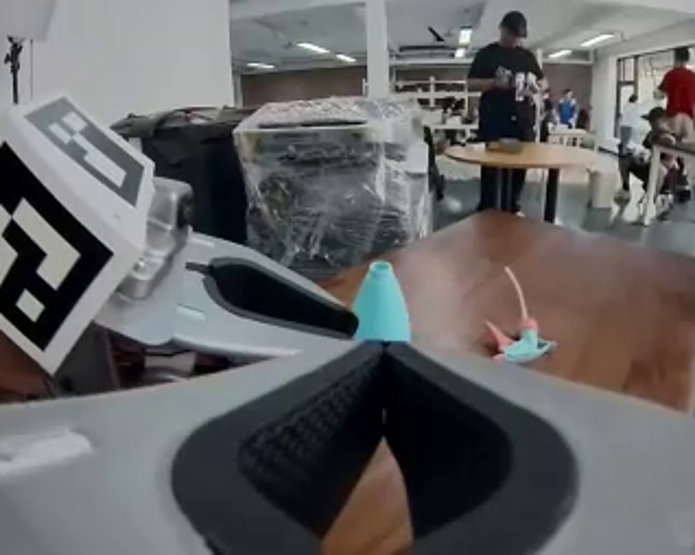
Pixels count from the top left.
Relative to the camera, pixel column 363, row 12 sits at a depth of 3.067 metres.
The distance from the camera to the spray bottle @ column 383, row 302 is 0.380 metres.
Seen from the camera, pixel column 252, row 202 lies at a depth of 0.845 metres.
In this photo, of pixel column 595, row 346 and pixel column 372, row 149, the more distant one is pixel column 372, row 149.
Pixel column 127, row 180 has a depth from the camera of 0.123 metres.
